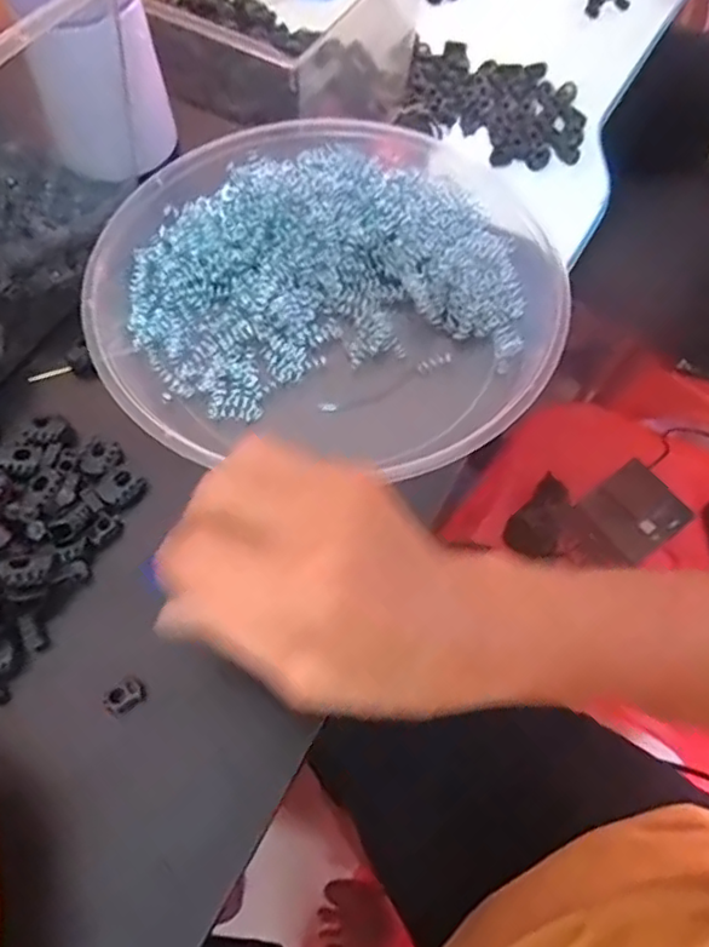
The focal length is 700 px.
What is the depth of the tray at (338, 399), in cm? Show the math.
Edges: (79, 300), (568, 300)
Physical span: about 26.7 cm
Span in pixels = 568 - 79 = 489 px
Distance = focal length * physical span / span in pixels = 700 * 26.7 / 489 = 38.2 cm
